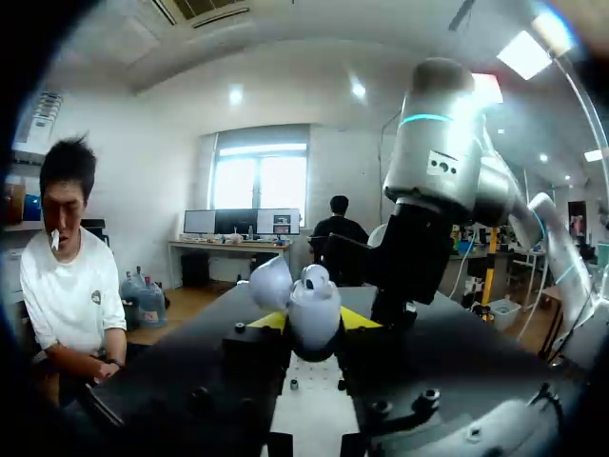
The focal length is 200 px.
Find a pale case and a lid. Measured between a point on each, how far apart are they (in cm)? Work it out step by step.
Pale case: pixel (307, 297), depth ≈ 9.4 cm
Lid: pixel (271, 283), depth ≈ 9.9 cm
Gap across the image ≈ 2.0 cm
Depth gap = 9.9 − 9.4 = 0.5 cm
Straight-line distance = √(gap across the image² + depth gap²) = √(2.0² + 0.5²) = 2.1 cm
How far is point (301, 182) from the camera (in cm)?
290.8
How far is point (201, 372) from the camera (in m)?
0.199
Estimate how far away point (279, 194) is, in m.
2.933
